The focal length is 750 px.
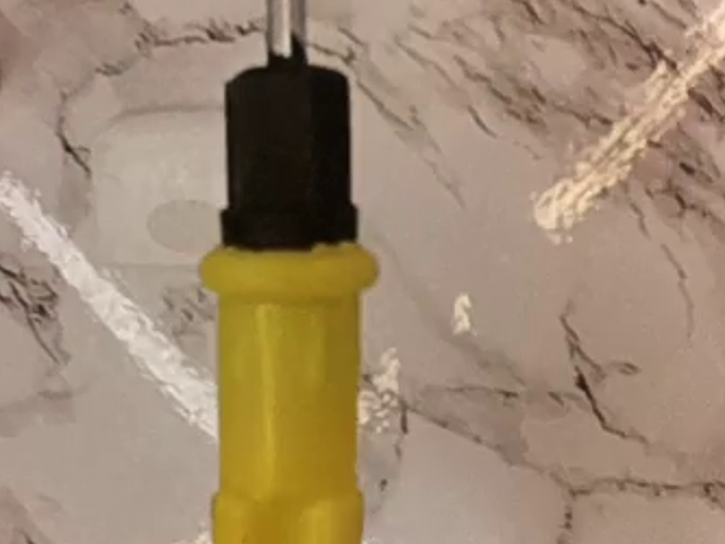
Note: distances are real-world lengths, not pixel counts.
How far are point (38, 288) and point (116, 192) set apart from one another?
1.31 inches

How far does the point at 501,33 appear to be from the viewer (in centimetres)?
15.3

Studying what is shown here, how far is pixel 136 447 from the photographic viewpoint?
0.558ft

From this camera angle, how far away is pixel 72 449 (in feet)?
0.569

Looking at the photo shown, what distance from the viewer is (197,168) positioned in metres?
0.163

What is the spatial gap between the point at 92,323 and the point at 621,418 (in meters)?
0.122

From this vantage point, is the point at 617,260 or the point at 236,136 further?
the point at 617,260

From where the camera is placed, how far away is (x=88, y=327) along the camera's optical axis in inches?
6.76

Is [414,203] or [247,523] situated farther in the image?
[414,203]

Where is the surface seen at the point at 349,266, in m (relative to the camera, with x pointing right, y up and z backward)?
(-0.001, 0.001, -0.071)

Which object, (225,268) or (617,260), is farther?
(617,260)

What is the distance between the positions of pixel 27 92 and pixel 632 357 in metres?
0.156

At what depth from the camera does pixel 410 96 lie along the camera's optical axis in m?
0.157

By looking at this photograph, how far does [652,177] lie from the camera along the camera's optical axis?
0.148 m

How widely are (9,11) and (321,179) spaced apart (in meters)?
0.149

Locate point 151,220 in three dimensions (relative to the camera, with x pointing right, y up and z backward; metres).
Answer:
(-0.048, 0.012, -0.165)

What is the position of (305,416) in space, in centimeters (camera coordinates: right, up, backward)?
(-0.5, -1.4, -7.1)

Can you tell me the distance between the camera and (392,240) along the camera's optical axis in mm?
158

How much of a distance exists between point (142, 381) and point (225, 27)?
0.278 ft

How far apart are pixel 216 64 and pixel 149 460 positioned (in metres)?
0.094

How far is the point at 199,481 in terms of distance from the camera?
167mm
